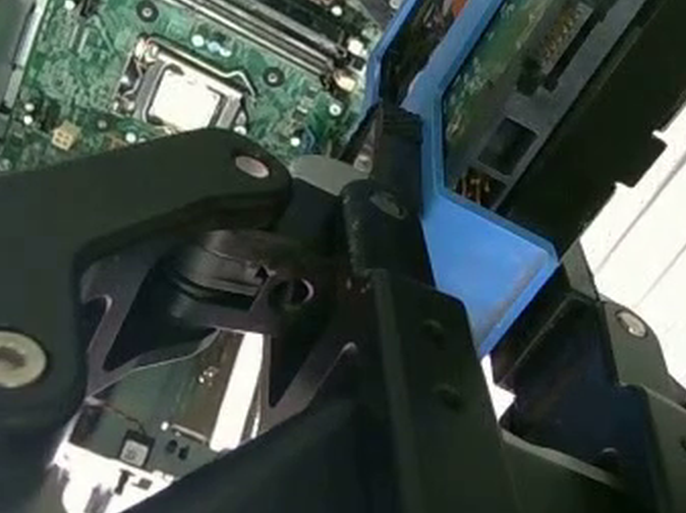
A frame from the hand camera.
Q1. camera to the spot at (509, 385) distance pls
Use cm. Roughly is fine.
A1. It's about 14 cm away.

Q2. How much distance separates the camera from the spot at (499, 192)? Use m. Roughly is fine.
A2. Approximately 0.13 m.

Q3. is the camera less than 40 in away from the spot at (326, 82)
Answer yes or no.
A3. Yes

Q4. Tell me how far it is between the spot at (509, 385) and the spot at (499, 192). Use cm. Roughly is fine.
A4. Estimated: 3 cm.

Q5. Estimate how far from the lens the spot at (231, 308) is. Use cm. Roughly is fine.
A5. Roughly 11 cm from the viewpoint.

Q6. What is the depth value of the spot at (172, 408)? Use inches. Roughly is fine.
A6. It's roughly 18 in from the lens.

